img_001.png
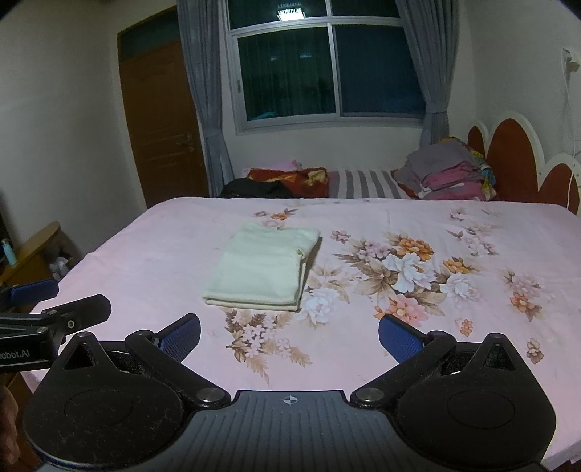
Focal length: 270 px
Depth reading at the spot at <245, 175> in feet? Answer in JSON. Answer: {"answer_ft": 6.9}
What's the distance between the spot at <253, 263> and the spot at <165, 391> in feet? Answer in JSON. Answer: {"answer_ft": 1.6}
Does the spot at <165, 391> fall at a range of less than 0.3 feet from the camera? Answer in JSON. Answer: {"answer": true}
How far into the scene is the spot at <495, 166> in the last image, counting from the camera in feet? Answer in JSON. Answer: {"answer_ft": 4.6}
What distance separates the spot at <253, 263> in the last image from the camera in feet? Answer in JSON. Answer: {"answer_ft": 1.8}
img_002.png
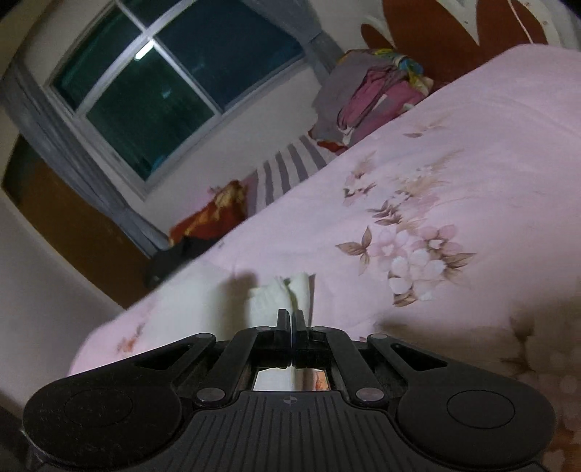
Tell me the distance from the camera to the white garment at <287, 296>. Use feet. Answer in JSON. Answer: {"answer_ft": 1.1}
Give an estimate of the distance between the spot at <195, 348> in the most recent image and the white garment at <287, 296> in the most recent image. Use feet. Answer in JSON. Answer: {"answer_ft": 0.8}
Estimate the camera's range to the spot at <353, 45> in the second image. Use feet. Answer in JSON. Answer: {"answer_ft": 4.6}
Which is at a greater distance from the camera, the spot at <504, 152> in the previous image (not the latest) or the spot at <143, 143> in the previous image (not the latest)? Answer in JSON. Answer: {"answer": "spot at <143, 143> in the previous image (not the latest)"}
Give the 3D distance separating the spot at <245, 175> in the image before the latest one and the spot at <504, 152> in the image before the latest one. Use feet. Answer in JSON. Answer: {"answer_ft": 6.4}
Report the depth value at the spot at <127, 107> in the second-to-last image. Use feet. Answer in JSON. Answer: {"answer_ft": 6.9}
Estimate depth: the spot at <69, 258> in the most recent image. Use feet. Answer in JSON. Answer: {"answer_ft": 6.7}
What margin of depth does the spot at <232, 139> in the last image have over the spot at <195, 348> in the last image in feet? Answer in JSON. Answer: {"answer_ft": 5.5}
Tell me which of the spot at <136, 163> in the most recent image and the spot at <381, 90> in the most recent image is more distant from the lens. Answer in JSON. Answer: {"answer": "spot at <136, 163> in the most recent image"}
